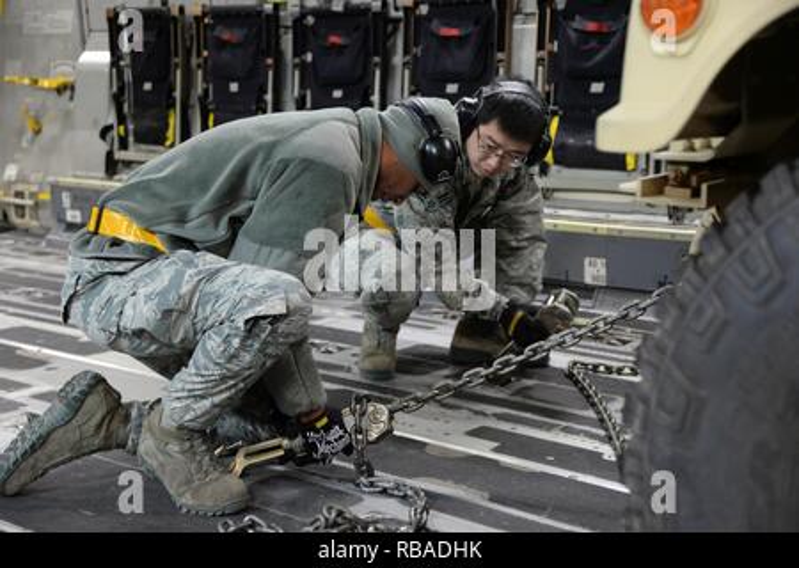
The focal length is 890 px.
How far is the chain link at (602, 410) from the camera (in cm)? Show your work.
Endpoints: (618, 364), (618, 460)
Physical size: about 28.4 cm
Apparent size = 460 - 364 = 96 px
Distance from the camera = focal length * physical size / apparent size = 890 * 28.4 / 96 = 263.3 cm
